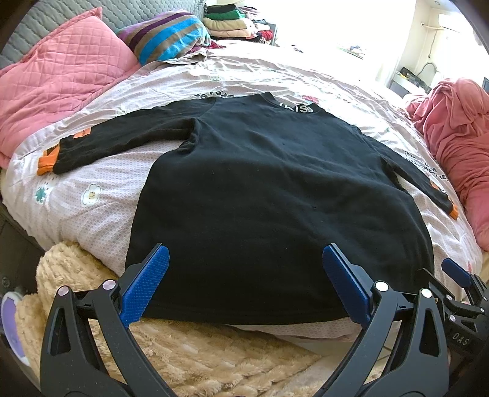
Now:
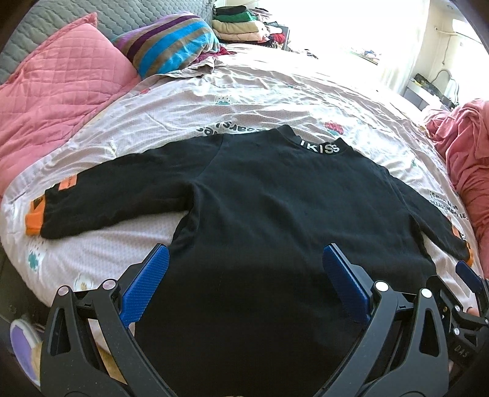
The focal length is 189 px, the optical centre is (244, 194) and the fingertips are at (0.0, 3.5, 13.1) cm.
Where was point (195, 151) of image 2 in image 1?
[194, 106]
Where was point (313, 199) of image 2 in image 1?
[290, 137]
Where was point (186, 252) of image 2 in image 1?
[187, 154]
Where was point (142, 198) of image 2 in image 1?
[153, 130]
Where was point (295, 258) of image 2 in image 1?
[274, 161]
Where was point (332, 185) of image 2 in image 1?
[306, 131]
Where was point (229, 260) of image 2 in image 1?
[221, 157]
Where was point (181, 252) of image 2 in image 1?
[183, 153]
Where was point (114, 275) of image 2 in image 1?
[123, 180]
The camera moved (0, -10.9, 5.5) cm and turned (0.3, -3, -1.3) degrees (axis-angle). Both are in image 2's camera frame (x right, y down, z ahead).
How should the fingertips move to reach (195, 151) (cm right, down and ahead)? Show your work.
In image 1: (194, 106)
Lens distortion: too large to triangulate
Depth ~ 29.0 cm
Right of the camera ~ -7.8 cm
Down from the camera ~ -6.9 cm
From the fingertips = (right, down, depth) - fingertips = (-7.8, -6.9, 29.0) - (0.0, 3.5, 13.1) = (-7.8, -10.4, 15.9) cm
Between the fingers? no
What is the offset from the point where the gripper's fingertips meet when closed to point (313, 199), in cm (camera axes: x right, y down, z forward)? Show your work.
In image 1: (290, 137)
Lens distortion: too large to triangulate
Depth ~ 26.4 cm
Right of the camera ~ 10.3 cm
Down from the camera ~ 0.8 cm
From the fingertips = (right, down, depth) - fingertips = (10.3, 0.8, 26.4) - (0.0, 3.5, 13.1) = (10.3, -2.7, 13.3) cm
Between the fingers? no
